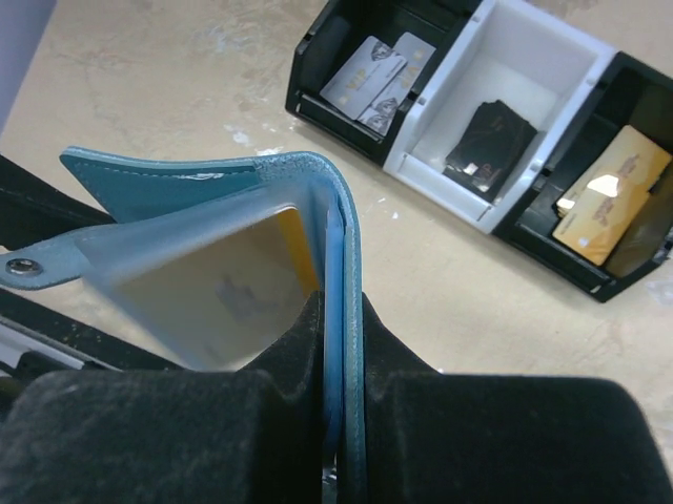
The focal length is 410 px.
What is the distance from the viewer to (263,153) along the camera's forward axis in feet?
1.491

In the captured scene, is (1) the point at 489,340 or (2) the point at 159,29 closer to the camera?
(1) the point at 489,340

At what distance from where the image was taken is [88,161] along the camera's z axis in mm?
116

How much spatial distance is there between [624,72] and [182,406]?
0.442 metres

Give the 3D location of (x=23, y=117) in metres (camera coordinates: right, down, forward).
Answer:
(-0.387, -0.170, 0.493)

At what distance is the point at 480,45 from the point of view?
418 mm

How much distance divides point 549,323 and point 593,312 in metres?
0.044

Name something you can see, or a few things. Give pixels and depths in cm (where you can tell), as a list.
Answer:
- floppy clear pocket (179,284)
- tray (429,101): 35.9 cm

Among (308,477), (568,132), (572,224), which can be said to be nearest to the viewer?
(308,477)

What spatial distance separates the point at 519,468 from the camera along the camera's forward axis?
0.097 feet

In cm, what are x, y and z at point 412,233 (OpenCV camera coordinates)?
(7.2, -2.5, 42.9)

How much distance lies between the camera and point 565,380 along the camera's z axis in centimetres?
3.4

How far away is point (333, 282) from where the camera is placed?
0.312 ft

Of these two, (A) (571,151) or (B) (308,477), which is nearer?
(B) (308,477)

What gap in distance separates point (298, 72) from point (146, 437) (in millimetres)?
405

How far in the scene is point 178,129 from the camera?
18.44 inches

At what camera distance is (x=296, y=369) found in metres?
0.081

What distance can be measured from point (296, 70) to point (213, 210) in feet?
1.009
